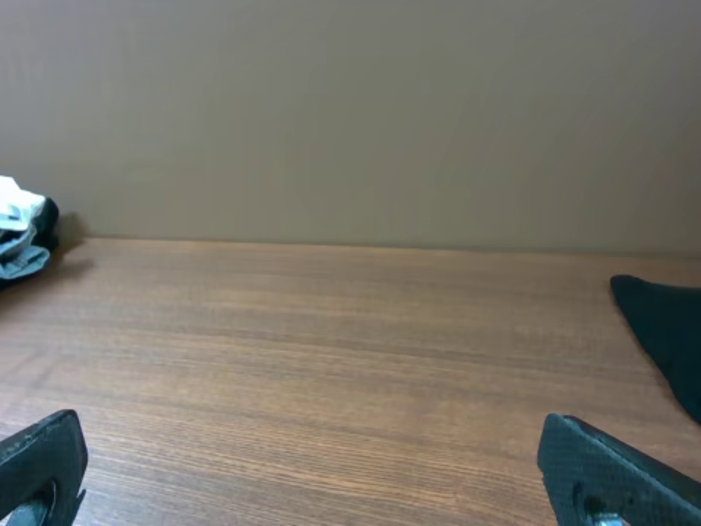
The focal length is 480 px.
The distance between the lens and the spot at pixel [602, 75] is 50.0 centimetres.
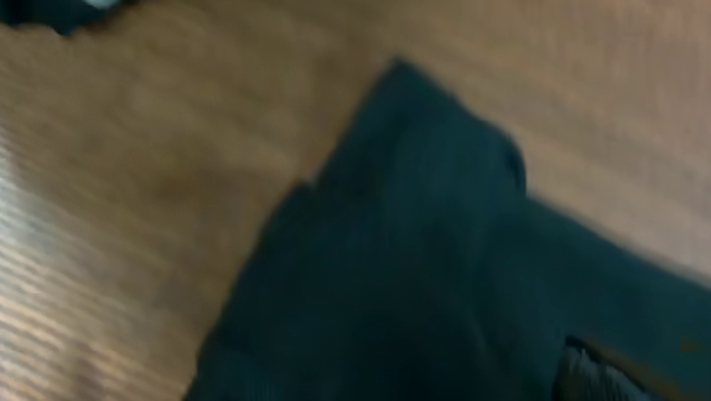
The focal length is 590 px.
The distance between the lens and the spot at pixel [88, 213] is 13.6 centimetres.
